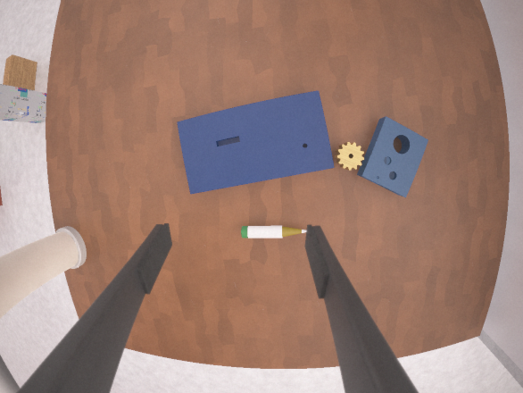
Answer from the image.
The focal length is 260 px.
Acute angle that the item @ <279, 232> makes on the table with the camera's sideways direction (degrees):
2
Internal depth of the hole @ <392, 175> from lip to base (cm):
0.8
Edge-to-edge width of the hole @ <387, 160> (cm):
1.2
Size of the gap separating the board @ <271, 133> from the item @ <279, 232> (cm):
6.2
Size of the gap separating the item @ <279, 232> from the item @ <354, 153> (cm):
10.4
